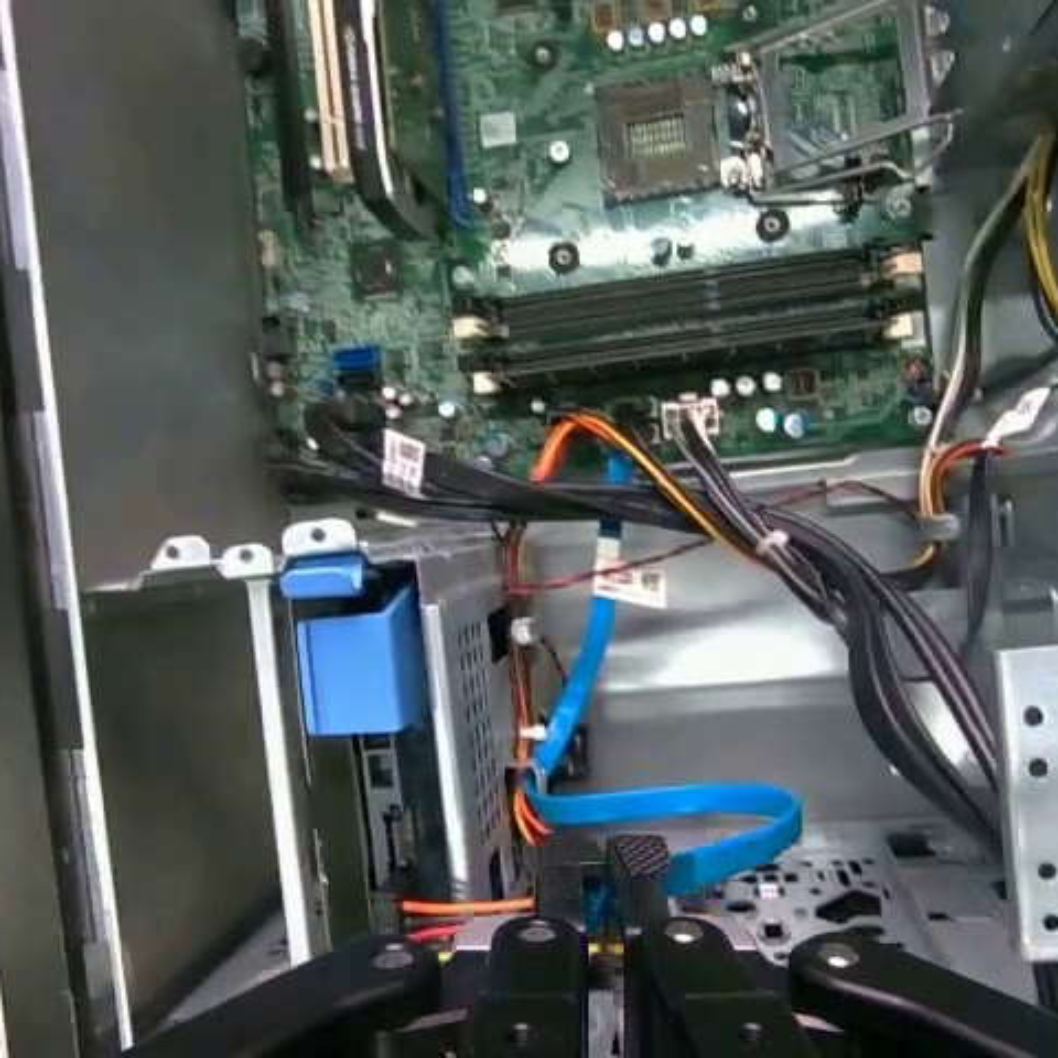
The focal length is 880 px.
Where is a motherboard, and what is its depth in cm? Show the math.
Pixel: (644, 210)
Edges: (261, 235), (922, 235)
Apparent size = 922 - 261 = 661 px
Real size ≈ 24.4 cm
Depth = focal length × real size / apparent size = 880 × 24.4 / 661 = 32.5 cm
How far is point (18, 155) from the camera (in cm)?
19.4
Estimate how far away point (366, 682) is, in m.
0.194
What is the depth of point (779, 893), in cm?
29.7
